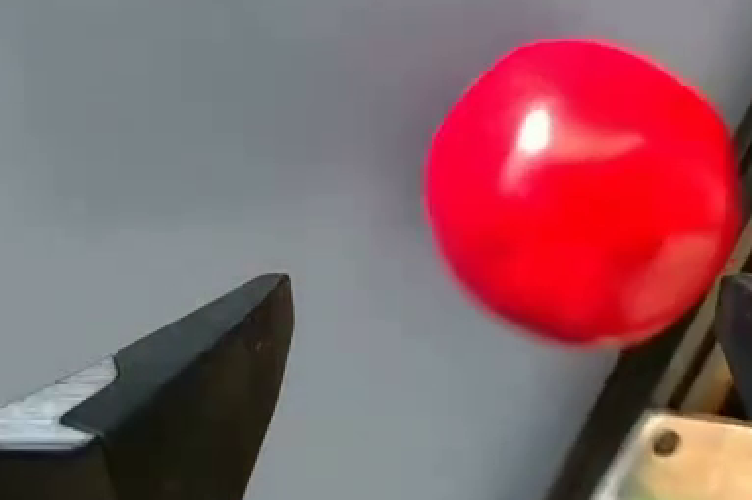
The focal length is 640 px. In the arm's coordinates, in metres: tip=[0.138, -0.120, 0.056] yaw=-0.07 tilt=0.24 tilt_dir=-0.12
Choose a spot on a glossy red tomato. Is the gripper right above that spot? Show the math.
Glossy red tomato: at (584, 183)
Going straight down, the gripper lands at: (486, 246)
Error right in the picture ≈ 0.020 m
Error up in the picture ≈ 0.014 m
Picture right, in the arm's axes = (cos(yaw), sin(yaw)) = (cos(-0.07), sin(-0.07)) = (0.998, -0.070)
Picture up, in the arm's axes = (-sin(yaw), cos(yaw)) = (0.070, 0.998)
Move = error right · picture right + error up · picture up = 0.020 · (0.998, -0.070) + 0.014 · (0.070, 0.998) = (0.021, 0.013) m
Target = tip + move = (0.138, -0.120) + (0.021, 0.013) = (0.159, -0.107) m
Distance to move = √(0.021² + 0.013²) = 0.025 m
Lined up (within 0.02 m)? 0.025 ≥ 0.02, so no
